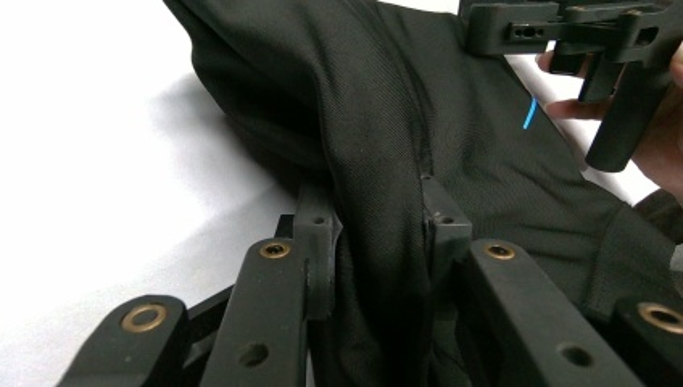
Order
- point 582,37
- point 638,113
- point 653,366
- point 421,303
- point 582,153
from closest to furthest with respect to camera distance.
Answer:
point 653,366, point 421,303, point 582,37, point 638,113, point 582,153

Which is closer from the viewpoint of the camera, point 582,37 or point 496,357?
point 496,357

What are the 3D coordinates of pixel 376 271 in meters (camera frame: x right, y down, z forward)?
(0.008, 0.017, 0.078)

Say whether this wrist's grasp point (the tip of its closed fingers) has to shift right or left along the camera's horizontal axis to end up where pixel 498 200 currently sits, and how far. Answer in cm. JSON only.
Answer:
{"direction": "right", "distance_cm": 6.5}

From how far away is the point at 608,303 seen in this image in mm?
188

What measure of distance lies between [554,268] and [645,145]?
0.13m

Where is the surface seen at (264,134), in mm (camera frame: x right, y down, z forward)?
(-22, -17, 99)

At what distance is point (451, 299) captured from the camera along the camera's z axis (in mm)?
81

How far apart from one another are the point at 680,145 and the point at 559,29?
0.12 meters

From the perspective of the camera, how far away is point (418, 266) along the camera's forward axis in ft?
0.25

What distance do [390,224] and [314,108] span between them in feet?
0.11

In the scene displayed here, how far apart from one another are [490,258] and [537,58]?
227 mm

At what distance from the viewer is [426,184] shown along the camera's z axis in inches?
3.93

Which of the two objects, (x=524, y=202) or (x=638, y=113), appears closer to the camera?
(x=524, y=202)

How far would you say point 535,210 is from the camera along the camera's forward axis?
17.9 centimetres

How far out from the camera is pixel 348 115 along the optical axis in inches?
3.10

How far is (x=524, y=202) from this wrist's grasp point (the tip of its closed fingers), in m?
0.10

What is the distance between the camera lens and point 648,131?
0.748 feet

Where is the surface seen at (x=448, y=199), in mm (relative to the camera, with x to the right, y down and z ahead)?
(28, 1, 90)

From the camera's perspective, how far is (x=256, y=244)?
7.3 centimetres

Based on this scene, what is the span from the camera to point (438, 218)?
3.12 inches

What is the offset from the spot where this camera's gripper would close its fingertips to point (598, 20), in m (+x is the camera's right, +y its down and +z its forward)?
(0.117, -0.093, 0.057)

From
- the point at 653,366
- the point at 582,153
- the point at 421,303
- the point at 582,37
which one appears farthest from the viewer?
the point at 582,153

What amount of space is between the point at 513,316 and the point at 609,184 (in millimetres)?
305

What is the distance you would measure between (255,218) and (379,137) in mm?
71

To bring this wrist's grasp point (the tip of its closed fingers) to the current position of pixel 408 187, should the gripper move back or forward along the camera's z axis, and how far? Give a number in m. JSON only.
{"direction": "back", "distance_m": 0.033}

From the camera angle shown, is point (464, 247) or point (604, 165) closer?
point (464, 247)
